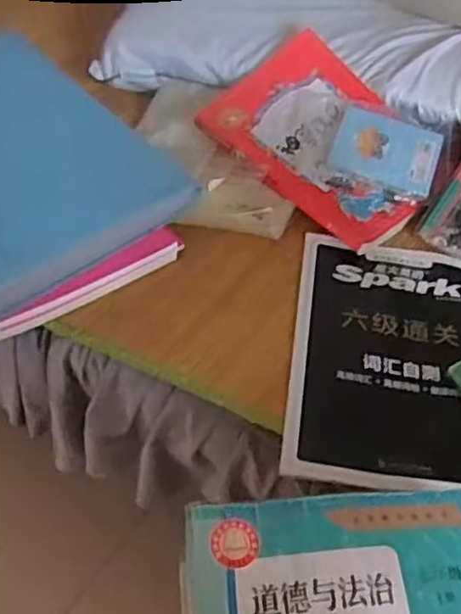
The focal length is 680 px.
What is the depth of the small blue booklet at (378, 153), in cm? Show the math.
Endpoints: (334, 135), (435, 172)
Real span ≈ 11.2 cm
Span in the image = √((435 − 334)² + (172 − 135)²) = 108 px
Distance = focal length × real span ÷ span in the image = 680 × 11.2 ÷ 108 = 70.5 cm
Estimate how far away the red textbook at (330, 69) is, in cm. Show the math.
Endpoints: (249, 73), (404, 226)
Real span ≈ 22.7 cm
Span in the image = √((404 − 249)² + (226 − 73)²) = 218 px
Distance = focal length × real span ÷ span in the image = 680 × 22.7 ÷ 218 = 70.8 cm
